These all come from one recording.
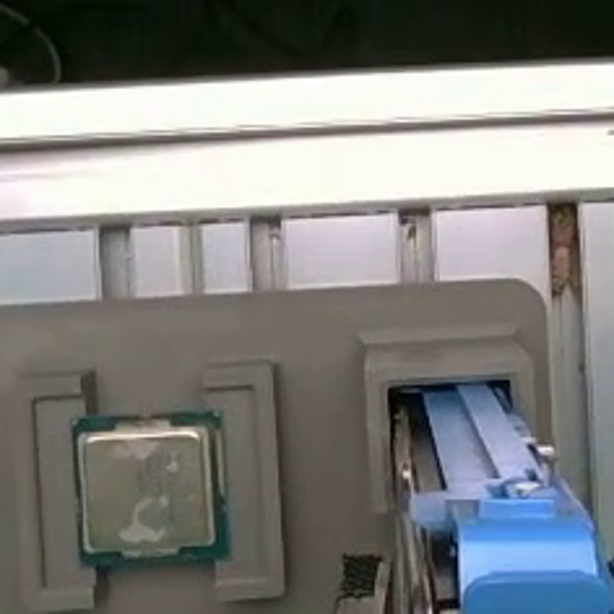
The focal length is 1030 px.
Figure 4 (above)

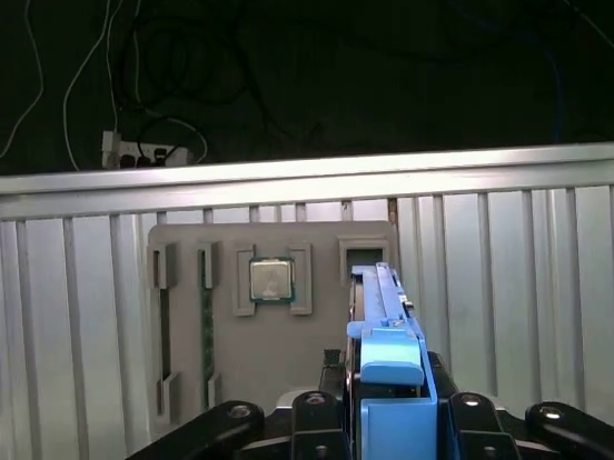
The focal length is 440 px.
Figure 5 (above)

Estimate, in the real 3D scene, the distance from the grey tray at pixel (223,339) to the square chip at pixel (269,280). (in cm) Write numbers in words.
seven centimetres
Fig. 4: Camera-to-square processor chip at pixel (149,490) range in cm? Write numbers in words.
twenty-six centimetres
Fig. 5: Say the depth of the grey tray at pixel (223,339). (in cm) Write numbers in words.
thirty-seven centimetres
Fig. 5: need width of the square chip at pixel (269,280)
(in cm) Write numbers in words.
four centimetres
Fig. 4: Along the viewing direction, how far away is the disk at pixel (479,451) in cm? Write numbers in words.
eighteen centimetres
